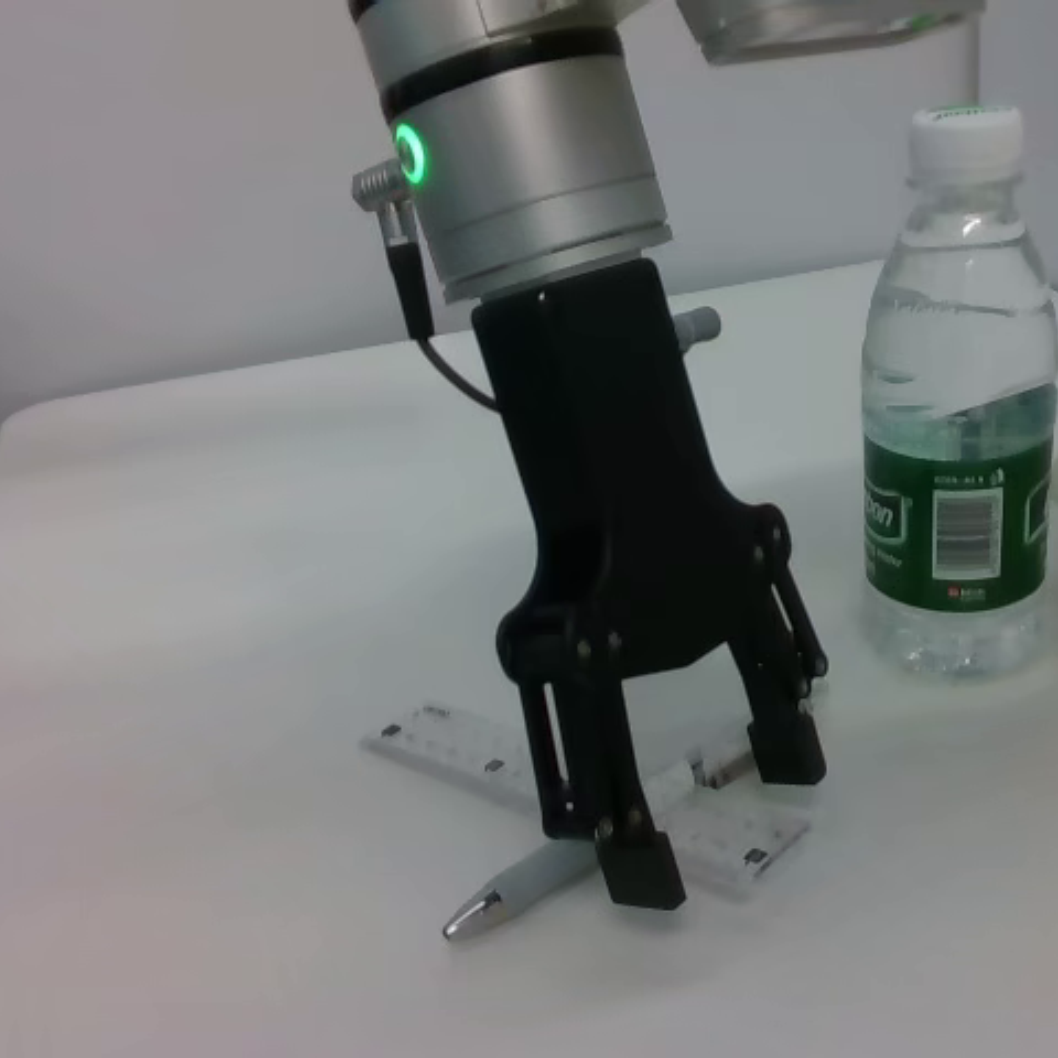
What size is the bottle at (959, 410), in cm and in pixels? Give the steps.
True span ≈ 17.6 cm
Edge pixels: (959, 109), (959, 675)
Span in pixels = 675 - 109 = 566 px
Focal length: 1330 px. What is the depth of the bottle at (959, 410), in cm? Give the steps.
Depth = focal length · true span / span in pixels = 1330 · 17.6 / 566 = 41.4 cm
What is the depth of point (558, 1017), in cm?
32.4
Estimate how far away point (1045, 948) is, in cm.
33.3
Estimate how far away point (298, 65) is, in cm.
73.4
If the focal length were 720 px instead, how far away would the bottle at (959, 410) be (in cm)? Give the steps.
Depth = focal length · true span / span in pixels = 720 · 17.6 / 566 = 22.4 cm
